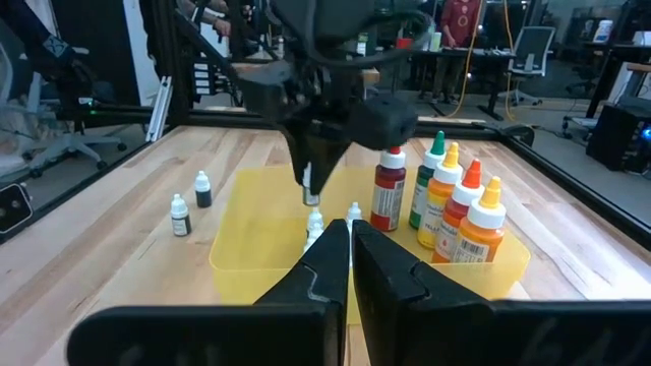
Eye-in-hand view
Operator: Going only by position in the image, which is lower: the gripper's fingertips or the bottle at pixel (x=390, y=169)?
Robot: The gripper's fingertips.
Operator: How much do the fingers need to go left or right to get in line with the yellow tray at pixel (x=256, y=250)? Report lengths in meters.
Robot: left by 0.083
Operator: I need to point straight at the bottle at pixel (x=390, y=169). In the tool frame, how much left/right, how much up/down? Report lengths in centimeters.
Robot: right by 6.3 / down by 6.1
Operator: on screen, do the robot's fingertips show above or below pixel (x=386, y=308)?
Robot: Above.
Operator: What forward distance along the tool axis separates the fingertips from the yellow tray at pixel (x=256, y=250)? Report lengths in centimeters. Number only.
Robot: 21.4
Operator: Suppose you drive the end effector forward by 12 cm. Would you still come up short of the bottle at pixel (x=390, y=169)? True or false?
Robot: True.
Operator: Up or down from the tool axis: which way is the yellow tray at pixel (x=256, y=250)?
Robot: down
